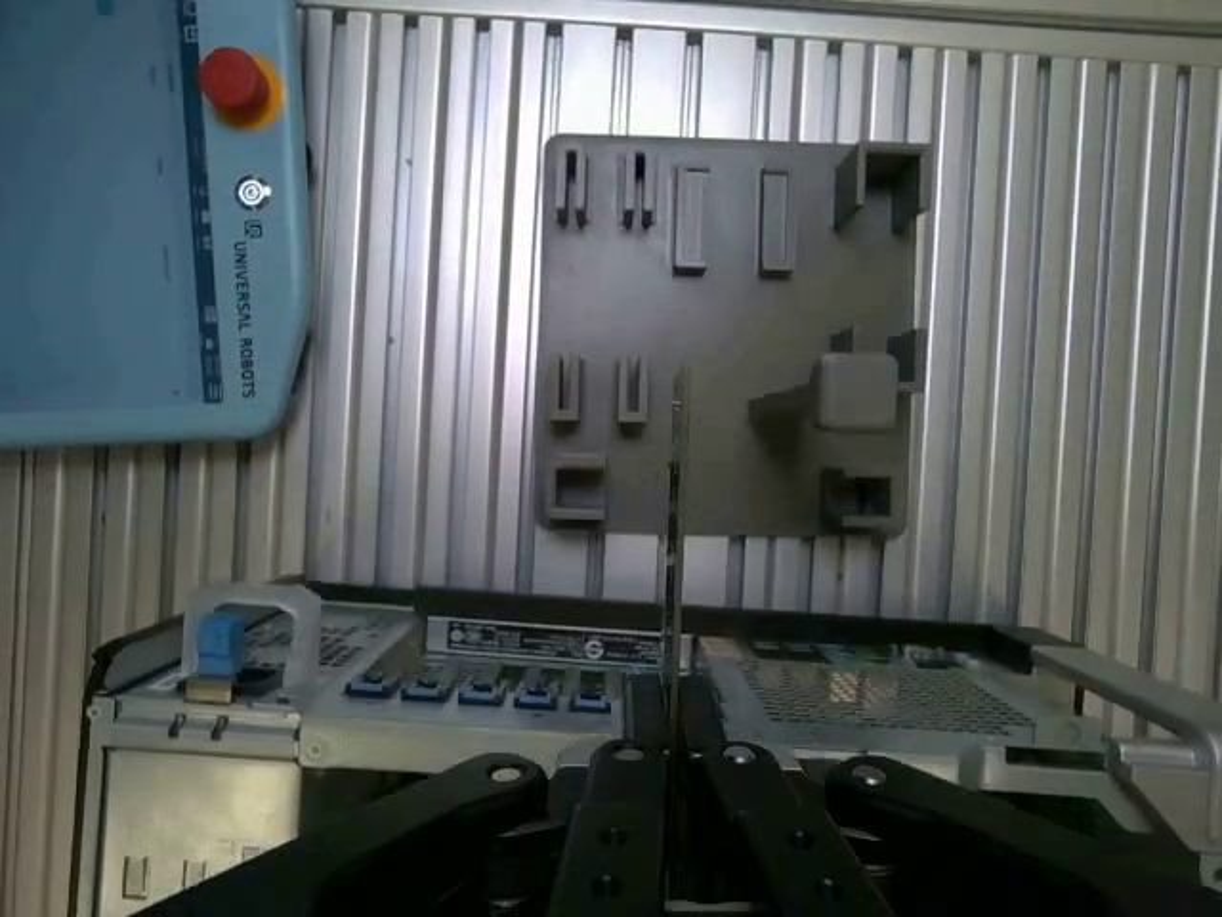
Operator: Give your best guess for how wide the grey fixture tray is. Give it in cm.
Robot: 19.9
Operator: Guess how far the grey fixture tray is from the lens. Give it in cm.
Robot: 41.2
